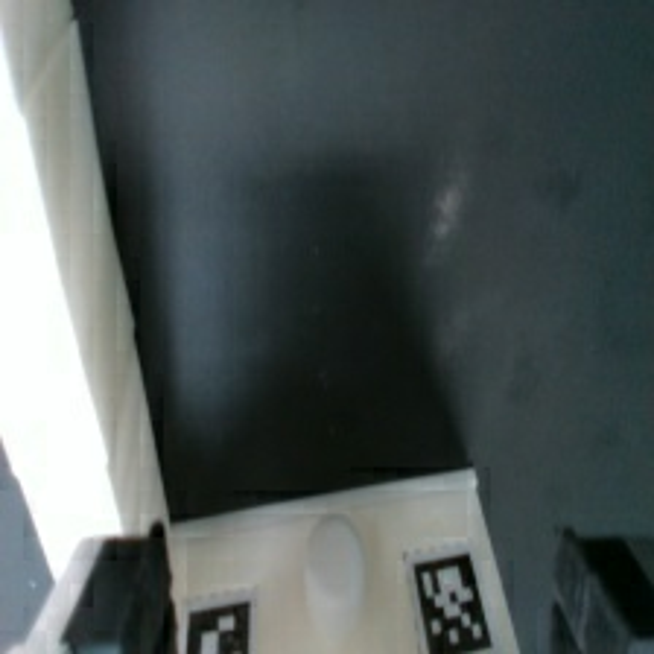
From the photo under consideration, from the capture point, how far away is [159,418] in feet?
0.489

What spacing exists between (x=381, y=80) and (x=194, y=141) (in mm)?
48

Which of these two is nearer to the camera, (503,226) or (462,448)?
(503,226)

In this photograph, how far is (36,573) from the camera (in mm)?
165

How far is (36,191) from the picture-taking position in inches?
3.08

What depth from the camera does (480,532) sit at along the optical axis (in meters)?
0.166

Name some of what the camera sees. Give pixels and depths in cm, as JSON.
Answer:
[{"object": "white tray", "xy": [293, 570], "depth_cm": 15.8}, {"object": "black table", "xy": [381, 264], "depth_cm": 13.8}]

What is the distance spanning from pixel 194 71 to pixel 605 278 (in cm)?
13.1

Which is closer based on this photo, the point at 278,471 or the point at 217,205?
the point at 217,205

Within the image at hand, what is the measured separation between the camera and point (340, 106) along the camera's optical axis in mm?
119

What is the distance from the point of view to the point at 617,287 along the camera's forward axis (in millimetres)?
152

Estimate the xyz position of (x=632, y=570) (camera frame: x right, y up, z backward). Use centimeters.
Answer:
(4.8, -2.2, -7.4)

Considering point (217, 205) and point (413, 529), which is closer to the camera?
point (217, 205)

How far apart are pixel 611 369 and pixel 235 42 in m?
0.143

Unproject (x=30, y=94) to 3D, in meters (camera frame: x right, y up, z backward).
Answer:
(-0.054, 0.023, -0.083)

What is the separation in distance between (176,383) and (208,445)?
18 mm

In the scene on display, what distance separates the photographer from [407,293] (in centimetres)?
14.3

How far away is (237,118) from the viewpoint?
0.117 metres
